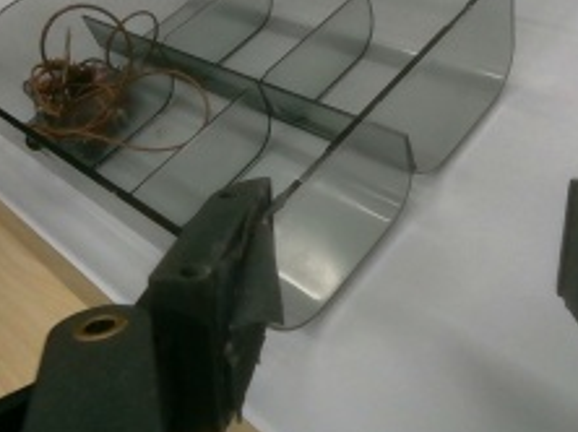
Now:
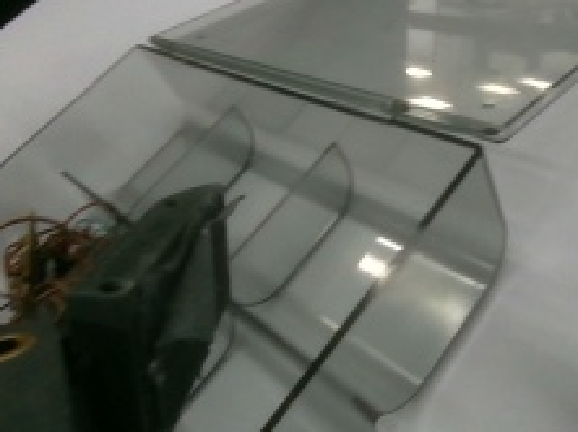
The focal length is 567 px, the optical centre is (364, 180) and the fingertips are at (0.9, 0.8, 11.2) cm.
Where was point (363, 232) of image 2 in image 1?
[379, 68]
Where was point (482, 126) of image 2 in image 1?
out of view
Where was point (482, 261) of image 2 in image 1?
[493, 73]
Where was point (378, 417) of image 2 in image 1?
[413, 174]
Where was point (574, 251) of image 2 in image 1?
[563, 77]
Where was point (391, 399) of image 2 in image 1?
[424, 160]
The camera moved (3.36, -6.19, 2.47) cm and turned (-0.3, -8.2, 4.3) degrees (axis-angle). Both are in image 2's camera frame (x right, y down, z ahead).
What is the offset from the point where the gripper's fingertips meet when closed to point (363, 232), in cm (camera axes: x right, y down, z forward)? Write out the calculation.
Same point in image 1: (379, 68)
Lens distortion: small
Corrected for the turn = (379, 68) rotated by (0.3, 8.2, -4.3) degrees = (452, 60)
Shift in y = 60 - 232 = -172 px
Pixels from centre = 60 - 180 = -120 px
Depth = (focal length * move down - pixels from centre * move ahead) / shift = (567 * (-6.19) - (-120) * 2.47) / (-172) = (-3509.73 - (-296.4)) / (-172) = -3213.33 / (-172) = 18.7 cm
Right of the camera = (x - centre x) * depth / focal length = (363 - 364) * 18.7 / 567 = 0.0 cm
Down from the camera = (y - centre y) * depth / focal length = (232 - 180) * 18.7 / 567 = 1.7 cm
Offset = (right, down, depth) - fingertips = (0.0, 1.7, 18.7) - (0.9, 0.8, 11.2) = (-0.9, 0.9, 7.5) cm
Between the fingers? no
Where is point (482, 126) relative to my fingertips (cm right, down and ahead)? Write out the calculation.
Same point in image 1: out of view, so can't triangulate
Estimated depth: about 14.1 cm
Right of the camera = (x - centre x) * depth / focal length = (482 - 364) * 14.1 / 567 = 2.9 cm
Down from the camera = (y - centre y) * depth / focal length = (126 - 180) * 14.1 / 567 = -1.3 cm
Offset = (right, down, depth) - fingertips = (2.9, -1.3, 14.1) - (0.9, 0.8, 11.2) = (2.0, -2.1, 2.9) cm
Between the fingers? no
